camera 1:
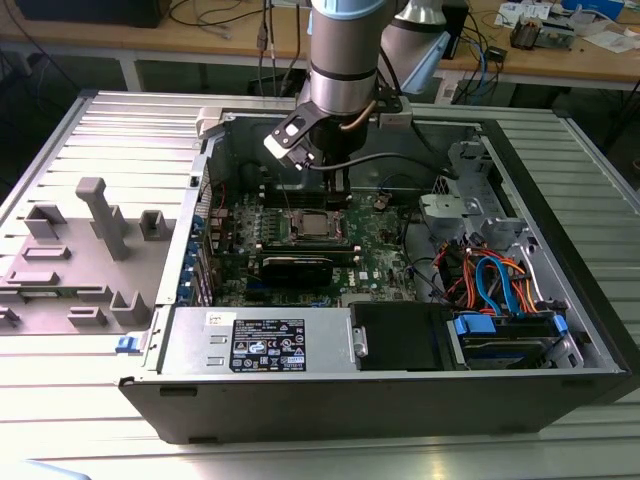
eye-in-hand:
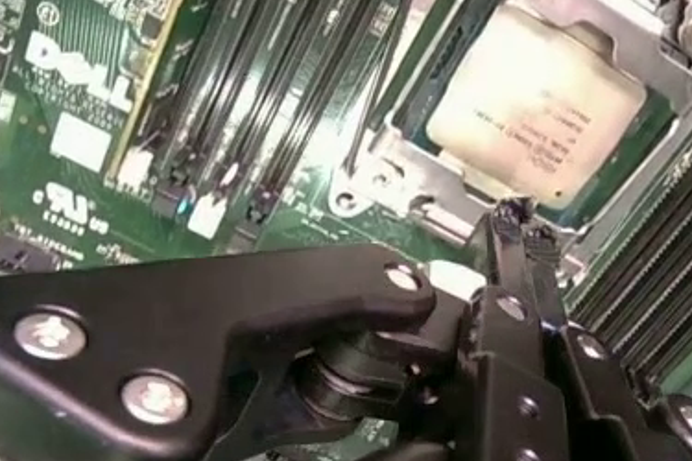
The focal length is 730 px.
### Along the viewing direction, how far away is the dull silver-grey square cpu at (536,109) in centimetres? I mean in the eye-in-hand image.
roughly 17.4 cm

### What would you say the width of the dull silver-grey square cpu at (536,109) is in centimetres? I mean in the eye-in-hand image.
roughly 4.3 cm

